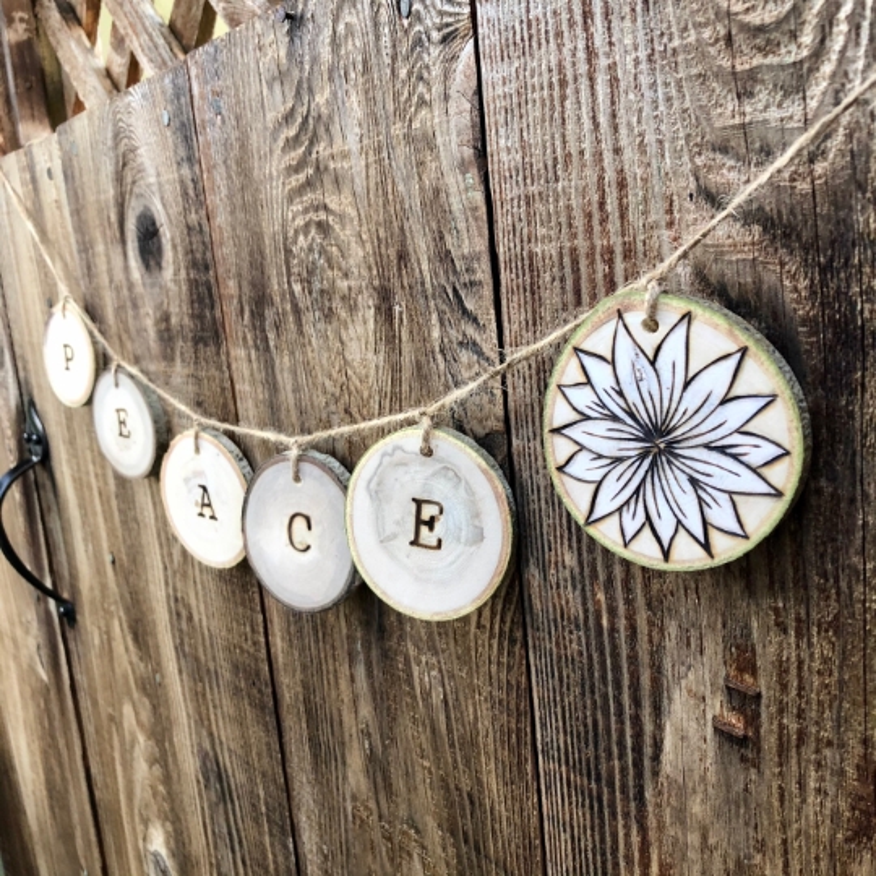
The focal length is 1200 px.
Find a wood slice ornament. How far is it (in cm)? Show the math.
Location: (675, 433)
Opposite edges: (597, 307), (747, 550)
Size in pixels = sqrt((747 - 597)^2 + (550 - 307)^2) = 286 px
Real size ≈ 9.2 cm
Distance from the camera = focal length * real size / size in pixels = 1200 * 9.2 / 286 = 38.6 cm
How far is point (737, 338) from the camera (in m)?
0.37
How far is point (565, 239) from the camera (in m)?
0.41
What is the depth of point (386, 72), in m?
0.45
